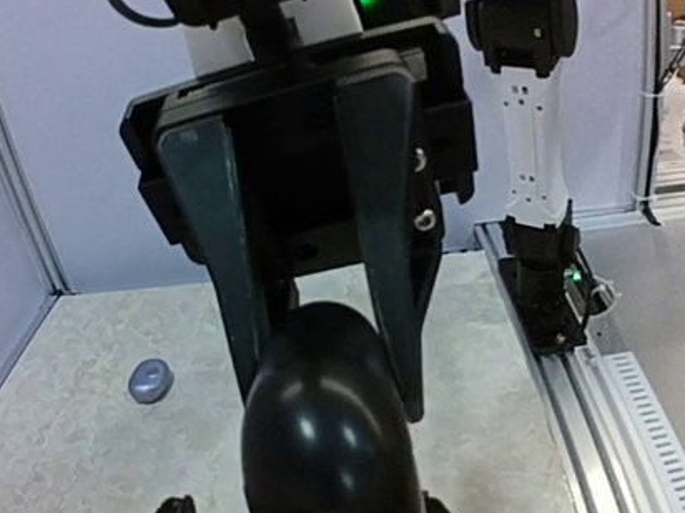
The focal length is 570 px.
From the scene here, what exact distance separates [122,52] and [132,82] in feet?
0.16

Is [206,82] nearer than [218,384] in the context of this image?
Yes

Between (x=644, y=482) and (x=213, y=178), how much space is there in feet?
1.67

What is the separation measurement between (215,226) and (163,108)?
0.05 m

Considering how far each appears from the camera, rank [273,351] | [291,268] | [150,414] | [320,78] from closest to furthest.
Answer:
[273,351]
[320,78]
[291,268]
[150,414]

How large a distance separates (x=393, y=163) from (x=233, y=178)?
0.122 ft

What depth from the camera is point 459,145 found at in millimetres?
173

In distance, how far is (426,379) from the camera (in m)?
0.63

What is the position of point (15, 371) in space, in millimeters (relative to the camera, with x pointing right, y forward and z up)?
(-471, 718, -172)

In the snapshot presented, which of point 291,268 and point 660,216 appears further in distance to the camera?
point 660,216

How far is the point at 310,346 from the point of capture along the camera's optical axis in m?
0.10

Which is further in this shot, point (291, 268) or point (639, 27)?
point (639, 27)

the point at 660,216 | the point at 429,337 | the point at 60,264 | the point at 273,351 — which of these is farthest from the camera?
the point at 60,264

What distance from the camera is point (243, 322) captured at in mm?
119

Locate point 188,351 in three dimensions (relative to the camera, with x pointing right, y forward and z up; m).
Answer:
(-0.202, 0.724, -0.126)

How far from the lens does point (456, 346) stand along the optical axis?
66.4 centimetres

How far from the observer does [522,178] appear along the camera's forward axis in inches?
22.31

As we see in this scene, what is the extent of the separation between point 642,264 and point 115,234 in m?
0.83

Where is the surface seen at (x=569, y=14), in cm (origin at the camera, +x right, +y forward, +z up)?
(19.9, 43.2, 20.6)

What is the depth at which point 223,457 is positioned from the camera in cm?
56.4

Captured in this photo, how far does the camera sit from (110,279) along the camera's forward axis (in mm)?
947

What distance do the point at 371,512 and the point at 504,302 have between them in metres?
0.68

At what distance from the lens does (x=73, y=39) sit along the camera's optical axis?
72.5 centimetres
